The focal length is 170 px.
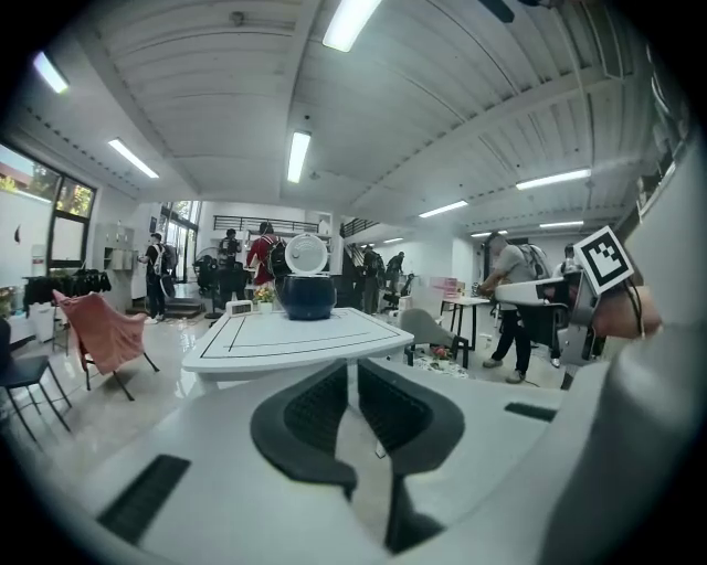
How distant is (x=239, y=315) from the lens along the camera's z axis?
29.59 inches

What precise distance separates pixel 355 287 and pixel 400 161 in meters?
2.383

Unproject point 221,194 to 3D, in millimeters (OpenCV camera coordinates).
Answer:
(-3007, -1942, 3025)

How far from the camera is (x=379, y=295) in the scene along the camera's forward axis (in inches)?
162.82

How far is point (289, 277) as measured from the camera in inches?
31.57

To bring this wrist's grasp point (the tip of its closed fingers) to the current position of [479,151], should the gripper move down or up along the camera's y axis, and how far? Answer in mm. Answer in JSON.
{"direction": "up", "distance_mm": 1909}

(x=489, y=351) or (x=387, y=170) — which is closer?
(x=489, y=351)

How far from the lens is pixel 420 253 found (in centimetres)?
558.9

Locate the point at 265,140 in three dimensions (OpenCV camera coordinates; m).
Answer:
(-1.204, -1.936, 1.777)

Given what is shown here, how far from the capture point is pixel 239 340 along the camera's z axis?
49.9cm

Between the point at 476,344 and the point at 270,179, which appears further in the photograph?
the point at 270,179

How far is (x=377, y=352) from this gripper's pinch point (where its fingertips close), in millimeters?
501

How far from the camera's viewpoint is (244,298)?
2.583m

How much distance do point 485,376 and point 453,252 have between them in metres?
4.409

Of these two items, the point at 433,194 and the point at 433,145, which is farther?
the point at 433,194

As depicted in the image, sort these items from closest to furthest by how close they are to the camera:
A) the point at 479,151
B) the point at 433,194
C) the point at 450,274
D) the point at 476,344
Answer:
the point at 479,151, the point at 476,344, the point at 433,194, the point at 450,274

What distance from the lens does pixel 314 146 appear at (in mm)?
2054

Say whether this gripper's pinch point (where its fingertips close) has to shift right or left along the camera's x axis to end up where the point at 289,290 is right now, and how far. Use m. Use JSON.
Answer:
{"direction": "left", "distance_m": 0.311}

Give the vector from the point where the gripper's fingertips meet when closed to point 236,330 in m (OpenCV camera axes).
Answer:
(-0.471, 0.157, 0.469)

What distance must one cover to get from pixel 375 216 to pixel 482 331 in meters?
3.992

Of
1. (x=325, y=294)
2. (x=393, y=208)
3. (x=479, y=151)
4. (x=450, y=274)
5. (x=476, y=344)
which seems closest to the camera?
(x=325, y=294)

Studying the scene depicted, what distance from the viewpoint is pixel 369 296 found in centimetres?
376.1

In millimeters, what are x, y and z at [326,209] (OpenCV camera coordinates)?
(-661, -1820, 4137)

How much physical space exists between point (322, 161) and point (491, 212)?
460.7cm

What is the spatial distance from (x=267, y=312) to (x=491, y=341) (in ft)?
9.623

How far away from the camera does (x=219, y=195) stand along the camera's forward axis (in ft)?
9.876

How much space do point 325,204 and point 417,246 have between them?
347.4cm
